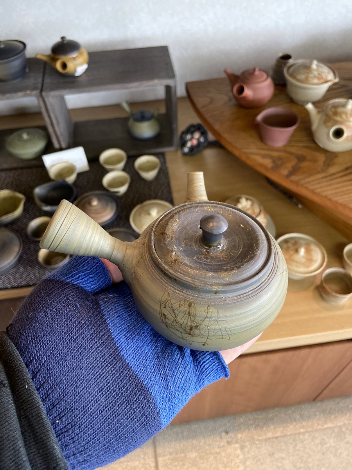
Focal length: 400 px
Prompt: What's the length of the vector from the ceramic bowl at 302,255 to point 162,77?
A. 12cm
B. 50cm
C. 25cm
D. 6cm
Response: B

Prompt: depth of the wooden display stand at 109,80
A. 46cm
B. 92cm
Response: B

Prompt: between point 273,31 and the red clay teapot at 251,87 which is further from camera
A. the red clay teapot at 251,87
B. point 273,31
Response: B

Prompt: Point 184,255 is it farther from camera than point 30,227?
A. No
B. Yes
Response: A

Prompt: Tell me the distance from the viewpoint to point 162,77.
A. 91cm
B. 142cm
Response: A

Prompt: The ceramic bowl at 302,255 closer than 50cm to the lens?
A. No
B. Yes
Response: A

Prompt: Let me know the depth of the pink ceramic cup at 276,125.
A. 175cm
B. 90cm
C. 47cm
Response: B

